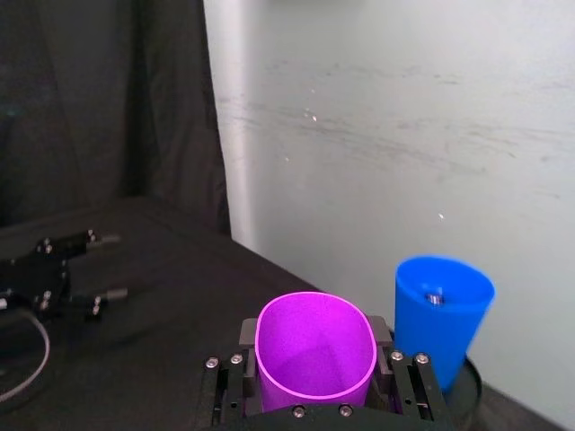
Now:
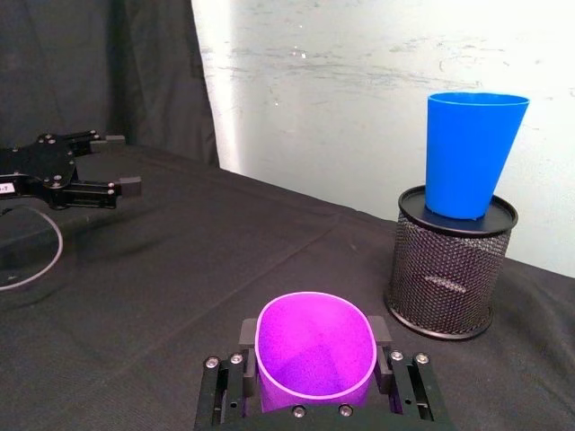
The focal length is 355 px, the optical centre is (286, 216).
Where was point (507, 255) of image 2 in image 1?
[509, 341]
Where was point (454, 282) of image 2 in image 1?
out of view
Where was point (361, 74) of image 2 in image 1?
[369, 145]
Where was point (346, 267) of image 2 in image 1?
hidden
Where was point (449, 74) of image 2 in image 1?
[456, 157]
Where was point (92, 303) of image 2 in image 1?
[73, 413]
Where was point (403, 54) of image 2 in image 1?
[411, 131]
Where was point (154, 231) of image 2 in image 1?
[147, 317]
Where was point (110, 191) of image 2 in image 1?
[96, 308]
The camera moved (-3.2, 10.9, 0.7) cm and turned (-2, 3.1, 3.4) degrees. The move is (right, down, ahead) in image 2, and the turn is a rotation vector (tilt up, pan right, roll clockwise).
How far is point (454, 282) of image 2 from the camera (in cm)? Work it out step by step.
In image 1: out of view, so can't triangulate
Depth by eye ≈ 25.1 cm
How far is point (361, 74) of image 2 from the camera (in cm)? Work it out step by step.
In image 1: (369, 145)
Lens distortion: small
With the camera's turn undone = (369, 145) rotated by (2, -3.1, -3.4) degrees = (345, 129)
Disparity in y = 129 − 74 = 55 px
Pixels from centre = 129 − 216 = -87 px
Depth = (focal length × move down − pixels from centre × move ahead) ÷ disparity = (355 × 10.9 − (-87) × 0.7) ÷ 55 = (3869.5 − (-60.9)) ÷ 55 = 3930.4 ÷ 55 = 71.5 cm
